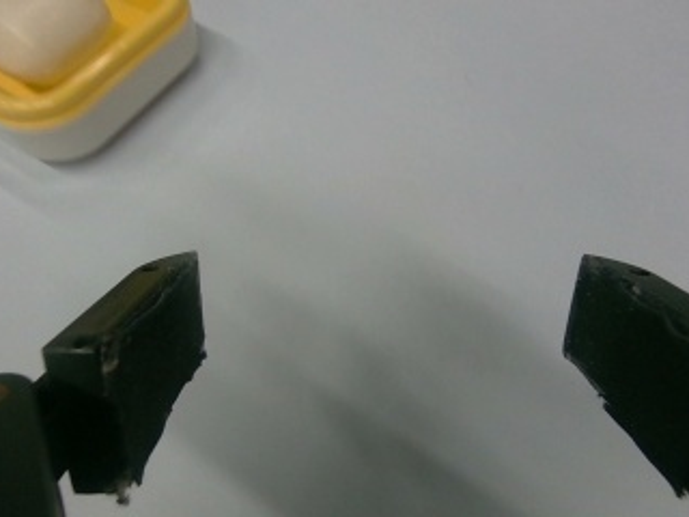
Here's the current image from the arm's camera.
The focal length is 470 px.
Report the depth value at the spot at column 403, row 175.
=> 205 millimetres
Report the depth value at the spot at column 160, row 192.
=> 192 millimetres
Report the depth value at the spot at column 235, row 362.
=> 165 millimetres
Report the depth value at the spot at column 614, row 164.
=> 217 millimetres
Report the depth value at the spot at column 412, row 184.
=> 203 millimetres
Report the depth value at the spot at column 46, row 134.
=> 169 millimetres
